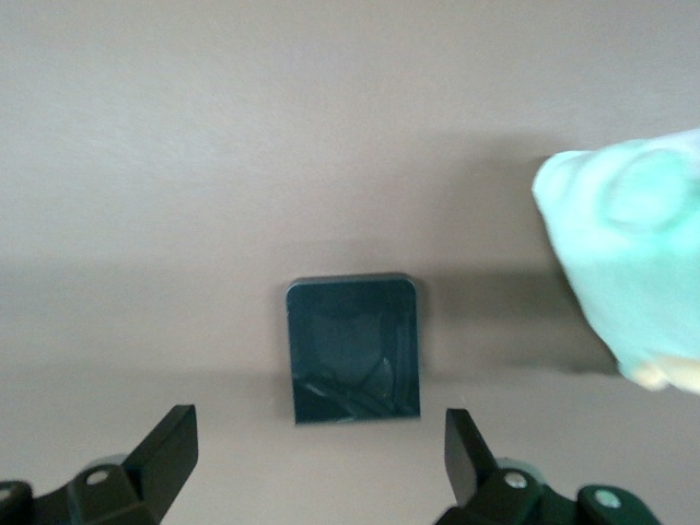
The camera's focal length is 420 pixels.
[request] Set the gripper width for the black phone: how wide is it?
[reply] roughly 73 millimetres
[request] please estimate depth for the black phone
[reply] roughly 240 millimetres
